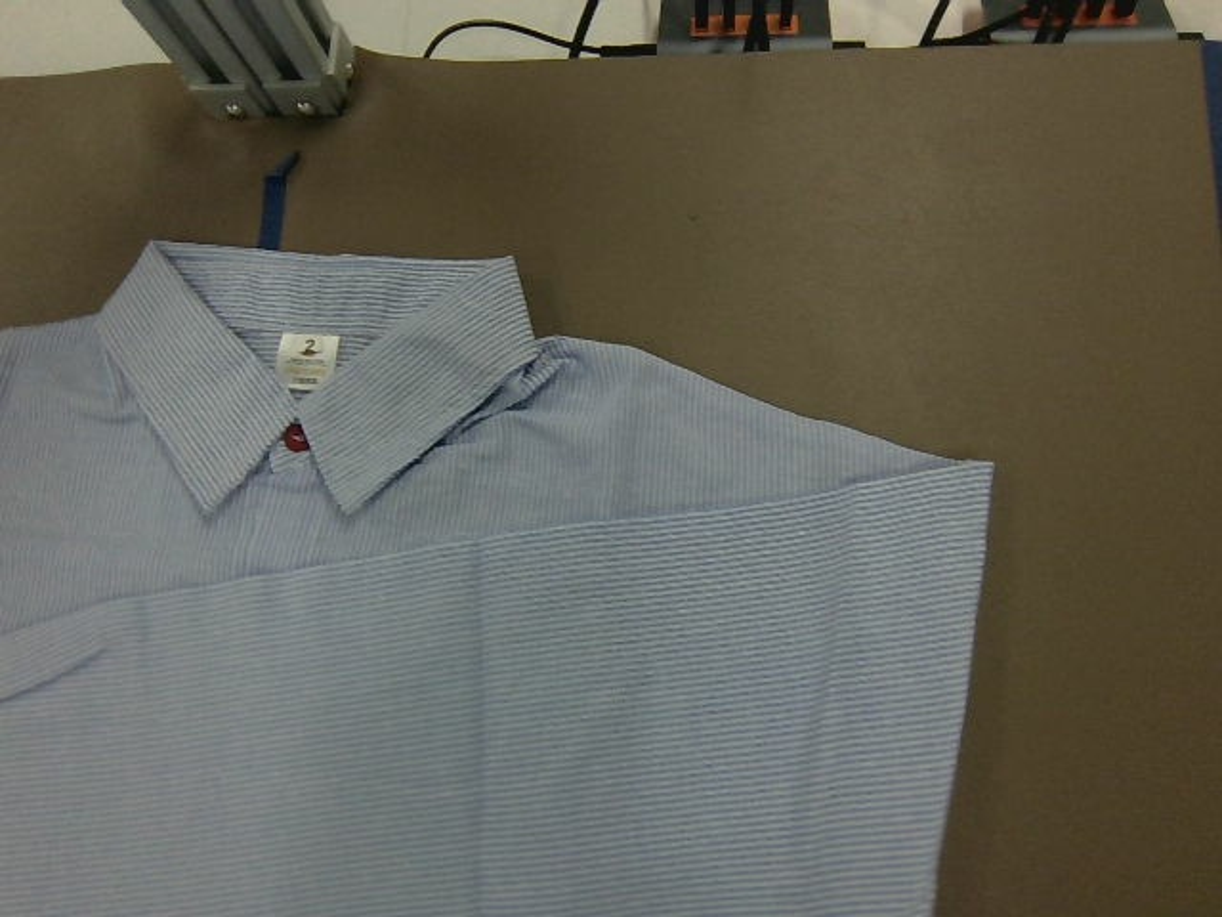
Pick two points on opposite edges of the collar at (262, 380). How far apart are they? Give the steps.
Actual size ~ 16.2 cm
Endpoints: (120, 374), (494, 391)
Size in the image = sqrt((494 - 120)**2 + (391 - 374)**2) = 374 px
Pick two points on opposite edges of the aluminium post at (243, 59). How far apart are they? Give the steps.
Actual size ~ 7.4 cm
Endpoints: (168, 59), (354, 59)
Size in the image = 354 - 168 = 186 px
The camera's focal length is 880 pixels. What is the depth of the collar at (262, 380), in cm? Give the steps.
Depth = focal length * actual size / size in the image = 880 * 16.2 / 374 = 38.1 cm
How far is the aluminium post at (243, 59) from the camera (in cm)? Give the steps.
Depth = focal length * actual size / size in the image = 880 * 7.4 / 186 = 35.0 cm
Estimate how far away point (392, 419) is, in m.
0.359
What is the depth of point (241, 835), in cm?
32.3
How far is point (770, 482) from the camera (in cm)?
34.1
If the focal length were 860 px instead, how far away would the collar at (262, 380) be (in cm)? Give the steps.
Depth = focal length * actual size / size in the image = 860 * 16.2 / 374 = 37.3 cm
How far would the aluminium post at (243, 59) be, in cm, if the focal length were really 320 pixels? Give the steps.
Depth = focal length * actual size / size in the image = 320 * 7.4 / 186 = 12.7 cm
